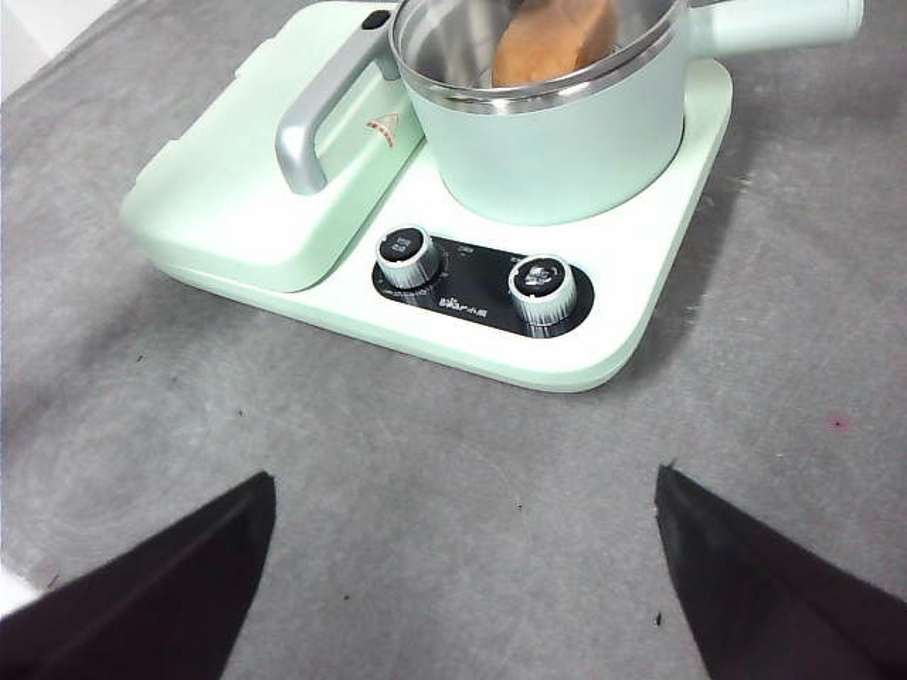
The lateral correction needed for the lid at (213,208) is to the left.
The gripper's remaining advance to be level with the lid at (213,208) is 0.300 m.
